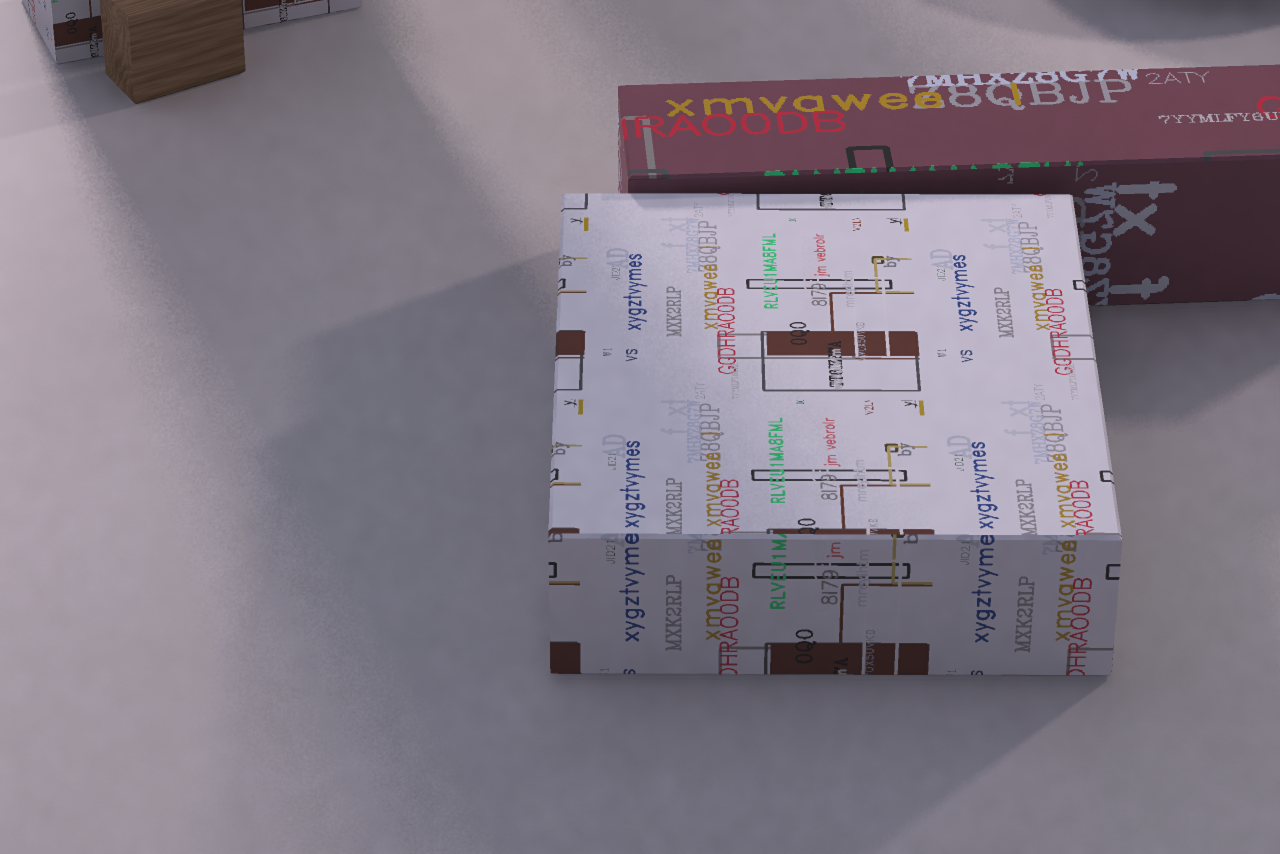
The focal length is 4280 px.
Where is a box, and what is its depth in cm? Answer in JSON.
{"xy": [828, 438], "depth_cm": 97.1}
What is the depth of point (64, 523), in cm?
101.1
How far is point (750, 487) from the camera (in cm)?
95.5
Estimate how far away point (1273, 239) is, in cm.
107.7
